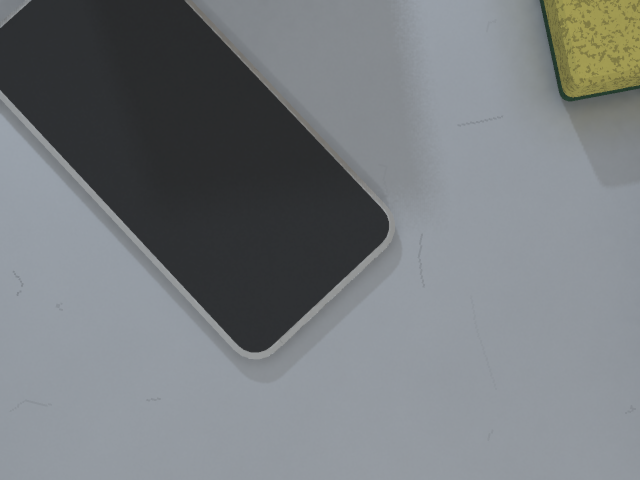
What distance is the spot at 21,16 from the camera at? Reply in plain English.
The distance from the camera to the spot at 21,16 is 53.1 centimetres.

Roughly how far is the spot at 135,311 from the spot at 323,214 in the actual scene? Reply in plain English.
Measured point to point, the spot at 135,311 and the spot at 323,214 are 7.1 centimetres apart.

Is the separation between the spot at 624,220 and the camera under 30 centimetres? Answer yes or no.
no

